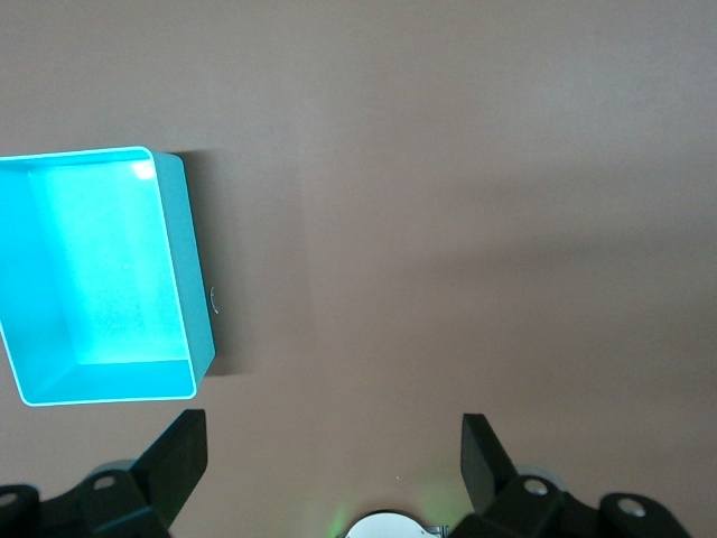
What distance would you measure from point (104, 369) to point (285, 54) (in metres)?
0.528

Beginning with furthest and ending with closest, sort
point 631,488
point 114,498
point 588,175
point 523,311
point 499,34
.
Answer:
1. point 631,488
2. point 523,311
3. point 588,175
4. point 499,34
5. point 114,498

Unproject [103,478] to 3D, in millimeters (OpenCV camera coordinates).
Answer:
(-65, 52, 109)

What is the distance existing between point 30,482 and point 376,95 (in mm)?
835

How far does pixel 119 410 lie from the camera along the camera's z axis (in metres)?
0.689

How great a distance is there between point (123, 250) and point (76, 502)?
1.973 feet

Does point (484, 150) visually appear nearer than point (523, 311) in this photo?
Yes

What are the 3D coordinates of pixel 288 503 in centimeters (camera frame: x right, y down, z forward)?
(-12.4, 38.6, 72.5)

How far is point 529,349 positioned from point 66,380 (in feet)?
2.257

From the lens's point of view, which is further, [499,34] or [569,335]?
[569,335]

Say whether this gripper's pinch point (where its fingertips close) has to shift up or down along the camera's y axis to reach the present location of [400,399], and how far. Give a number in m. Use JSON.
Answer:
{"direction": "down", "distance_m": 0.132}

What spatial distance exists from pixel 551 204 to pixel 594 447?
1.310 ft

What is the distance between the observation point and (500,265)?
617 mm

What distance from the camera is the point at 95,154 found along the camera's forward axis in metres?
0.521

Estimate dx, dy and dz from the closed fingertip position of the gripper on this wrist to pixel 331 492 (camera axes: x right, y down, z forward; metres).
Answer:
(-0.041, 0.301, 0.553)

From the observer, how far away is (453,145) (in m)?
0.578

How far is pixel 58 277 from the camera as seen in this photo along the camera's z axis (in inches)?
25.12

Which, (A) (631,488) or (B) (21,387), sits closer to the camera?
(B) (21,387)

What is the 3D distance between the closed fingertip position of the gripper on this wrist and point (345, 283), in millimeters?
467

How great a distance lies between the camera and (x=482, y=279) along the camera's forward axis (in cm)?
62.3

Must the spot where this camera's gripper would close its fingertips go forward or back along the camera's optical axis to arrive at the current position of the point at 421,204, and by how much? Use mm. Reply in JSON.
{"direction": "forward", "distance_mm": 434}

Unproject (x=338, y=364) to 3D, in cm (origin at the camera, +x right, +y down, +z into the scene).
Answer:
(-3.5, 13.8, 66.0)

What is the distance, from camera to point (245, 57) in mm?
556

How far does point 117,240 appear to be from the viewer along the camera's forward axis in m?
0.622

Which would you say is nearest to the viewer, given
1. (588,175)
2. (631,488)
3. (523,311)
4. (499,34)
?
(499,34)

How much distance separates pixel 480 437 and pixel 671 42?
639mm

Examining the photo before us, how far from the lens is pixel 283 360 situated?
660 mm
